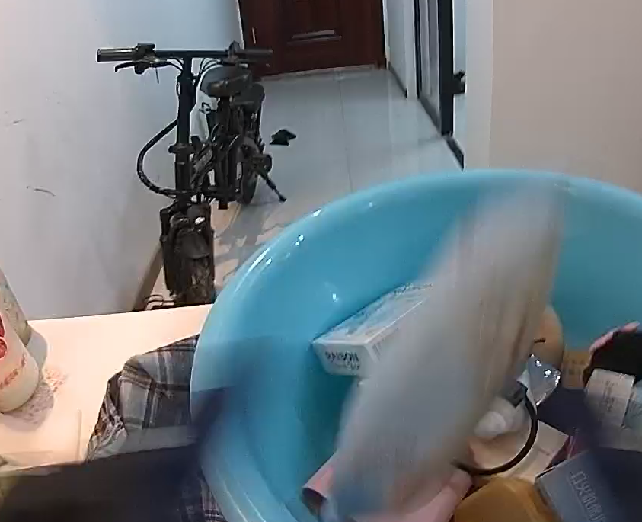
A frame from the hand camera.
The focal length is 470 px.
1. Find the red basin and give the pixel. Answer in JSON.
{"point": null}
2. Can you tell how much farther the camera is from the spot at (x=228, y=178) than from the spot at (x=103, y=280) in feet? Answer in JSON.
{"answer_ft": 1.2}
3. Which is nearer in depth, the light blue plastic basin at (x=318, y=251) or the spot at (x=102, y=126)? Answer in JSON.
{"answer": "light blue plastic basin at (x=318, y=251)"}
